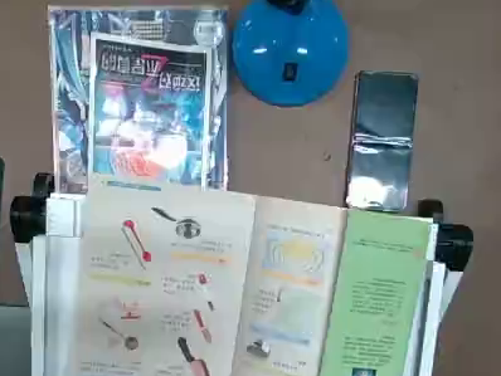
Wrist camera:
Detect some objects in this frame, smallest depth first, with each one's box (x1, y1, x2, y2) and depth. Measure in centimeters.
1. shiny plastic package: [49, 6, 228, 192], 56.5 cm
2. black smartphone: [345, 72, 418, 213], 59.8 cm

